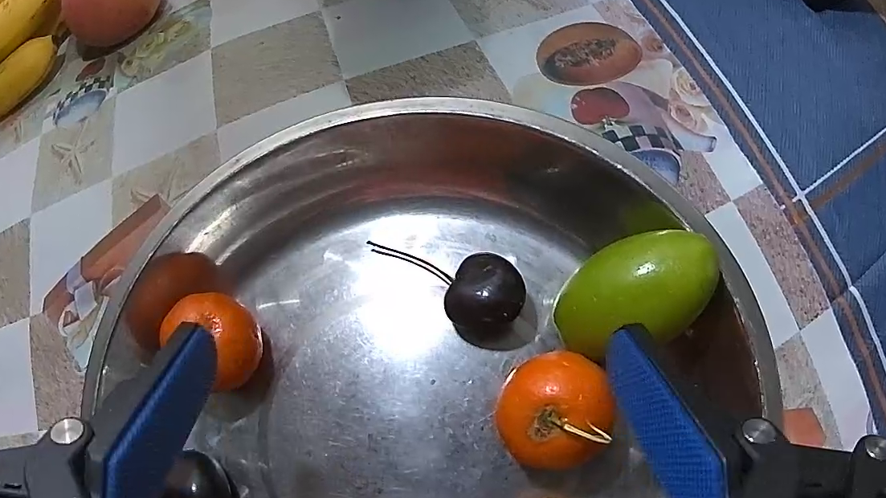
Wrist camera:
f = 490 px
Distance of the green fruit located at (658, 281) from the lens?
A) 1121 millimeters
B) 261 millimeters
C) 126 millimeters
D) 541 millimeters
C) 126 millimeters

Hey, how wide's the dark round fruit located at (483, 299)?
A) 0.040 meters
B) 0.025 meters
B) 0.025 meters

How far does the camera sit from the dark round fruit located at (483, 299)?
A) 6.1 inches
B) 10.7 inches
A) 6.1 inches

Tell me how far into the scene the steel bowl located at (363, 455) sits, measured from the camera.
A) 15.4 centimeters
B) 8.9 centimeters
A) 15.4 centimeters

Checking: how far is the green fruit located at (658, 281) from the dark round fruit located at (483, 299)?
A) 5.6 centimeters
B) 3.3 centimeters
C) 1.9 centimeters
A) 5.6 centimeters

